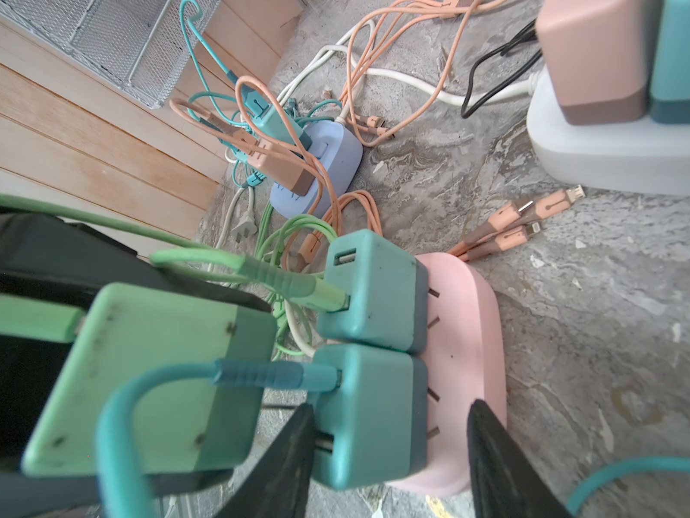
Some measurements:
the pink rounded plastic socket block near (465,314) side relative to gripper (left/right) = right
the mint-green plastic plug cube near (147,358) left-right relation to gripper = left
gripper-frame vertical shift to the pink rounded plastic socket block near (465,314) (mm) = up 10
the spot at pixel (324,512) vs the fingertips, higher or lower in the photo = lower
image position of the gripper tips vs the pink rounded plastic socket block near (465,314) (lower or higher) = lower
